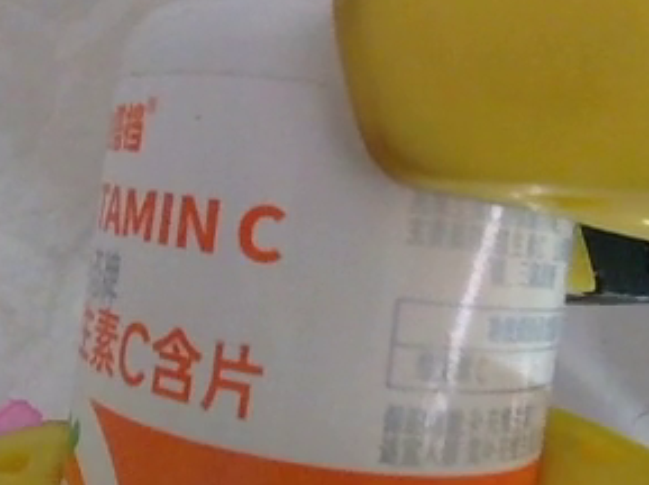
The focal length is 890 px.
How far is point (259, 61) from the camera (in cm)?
6.8
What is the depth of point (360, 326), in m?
0.065
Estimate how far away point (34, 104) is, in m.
0.359
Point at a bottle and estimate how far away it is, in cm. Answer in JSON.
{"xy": [317, 340], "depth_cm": 6.5}
